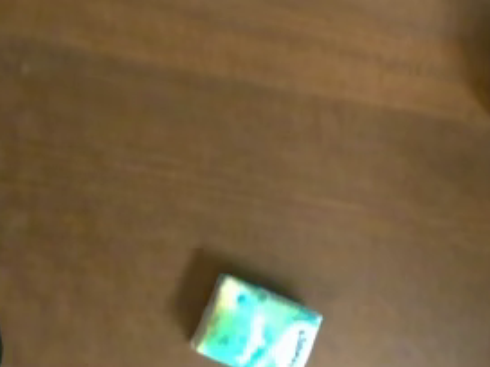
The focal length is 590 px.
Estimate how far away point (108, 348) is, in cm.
39.2
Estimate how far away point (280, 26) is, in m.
0.470
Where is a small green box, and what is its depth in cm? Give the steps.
Position in the image: (256, 335)
Edges: (205, 310), (308, 353)
Size in pixels = sqrt((308 - 205)**2 + (353 - 310)**2) = 112 px
Physical size ~ 7.5 cm
Distance = focal length * physical size / size in pixels = 590 * 7.5 / 112 = 39.5 cm
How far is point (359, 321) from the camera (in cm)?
44.1
